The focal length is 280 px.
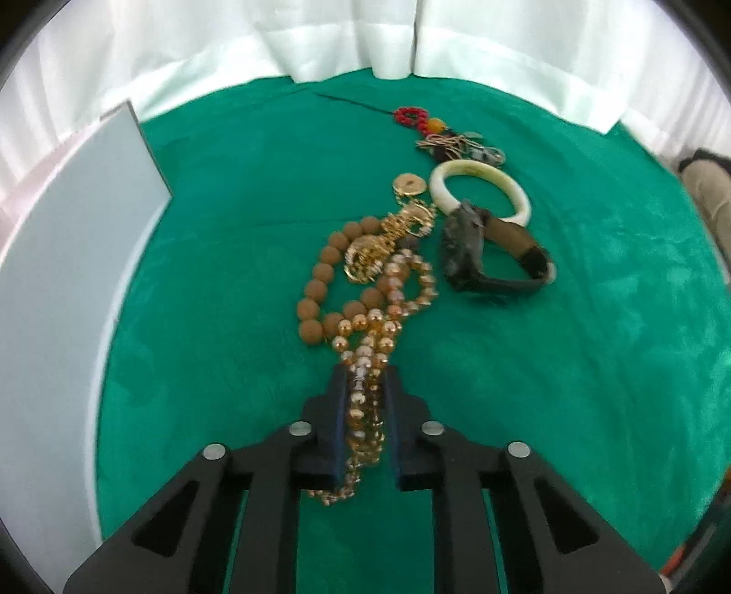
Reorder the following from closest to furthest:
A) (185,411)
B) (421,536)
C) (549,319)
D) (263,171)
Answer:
(421,536), (185,411), (549,319), (263,171)

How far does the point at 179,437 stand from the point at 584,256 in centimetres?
29.3

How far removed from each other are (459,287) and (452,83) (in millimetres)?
373

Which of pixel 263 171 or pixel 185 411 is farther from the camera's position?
pixel 263 171

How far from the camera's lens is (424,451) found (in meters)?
0.071

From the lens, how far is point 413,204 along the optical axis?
168mm

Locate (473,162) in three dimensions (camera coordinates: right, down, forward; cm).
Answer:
(9.1, -11.0, 19.2)

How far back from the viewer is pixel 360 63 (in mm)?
312

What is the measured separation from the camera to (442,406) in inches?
4.76

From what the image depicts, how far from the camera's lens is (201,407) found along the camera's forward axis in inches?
4.60

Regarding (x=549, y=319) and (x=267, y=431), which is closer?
(x=267, y=431)

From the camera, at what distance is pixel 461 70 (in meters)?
0.315

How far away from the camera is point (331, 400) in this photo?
0.303ft

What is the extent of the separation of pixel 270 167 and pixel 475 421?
8.87 inches

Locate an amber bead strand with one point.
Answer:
[370,366]

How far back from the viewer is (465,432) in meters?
0.114

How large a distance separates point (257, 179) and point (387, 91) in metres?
0.220

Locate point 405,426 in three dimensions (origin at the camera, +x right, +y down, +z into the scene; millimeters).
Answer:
(14, 39, 80)
